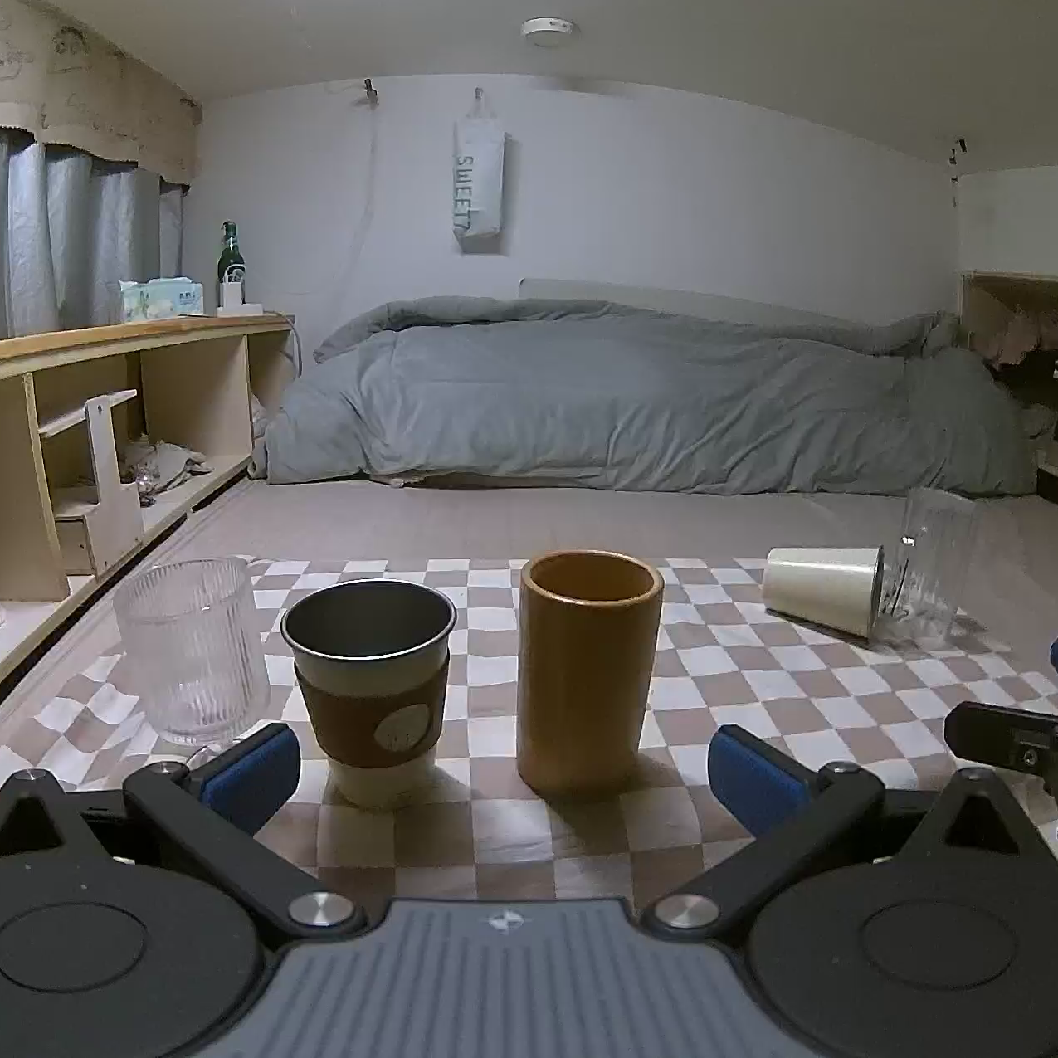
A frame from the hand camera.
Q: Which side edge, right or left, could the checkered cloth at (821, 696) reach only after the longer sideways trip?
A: Left.
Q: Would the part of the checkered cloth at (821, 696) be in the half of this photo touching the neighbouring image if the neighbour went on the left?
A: No.
